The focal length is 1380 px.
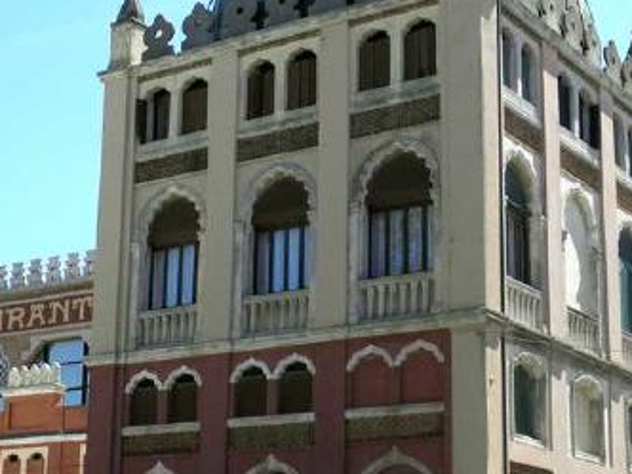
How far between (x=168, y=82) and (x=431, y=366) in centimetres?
1012

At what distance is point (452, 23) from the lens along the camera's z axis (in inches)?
1132

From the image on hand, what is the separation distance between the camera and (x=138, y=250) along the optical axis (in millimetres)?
31641

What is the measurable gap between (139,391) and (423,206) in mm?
7679

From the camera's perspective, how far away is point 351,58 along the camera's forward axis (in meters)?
30.0

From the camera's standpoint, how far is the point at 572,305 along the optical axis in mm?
30729

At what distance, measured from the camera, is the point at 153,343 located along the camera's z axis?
1213 inches

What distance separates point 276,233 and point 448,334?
5.17 meters

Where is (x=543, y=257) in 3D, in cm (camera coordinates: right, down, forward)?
(481, 45, 2946)

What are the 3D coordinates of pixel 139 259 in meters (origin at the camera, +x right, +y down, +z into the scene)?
(-4.03, 0.52, 31.57)

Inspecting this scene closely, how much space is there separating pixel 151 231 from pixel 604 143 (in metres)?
11.0

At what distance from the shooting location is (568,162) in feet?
104

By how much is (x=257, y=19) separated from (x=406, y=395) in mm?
9997

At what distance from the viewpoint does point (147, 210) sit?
31.9 metres

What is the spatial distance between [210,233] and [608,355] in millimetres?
9431

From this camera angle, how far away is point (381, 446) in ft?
88.8

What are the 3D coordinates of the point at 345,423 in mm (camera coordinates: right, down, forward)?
(593, 3736, 27601)

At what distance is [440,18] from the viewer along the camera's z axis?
29.0 meters
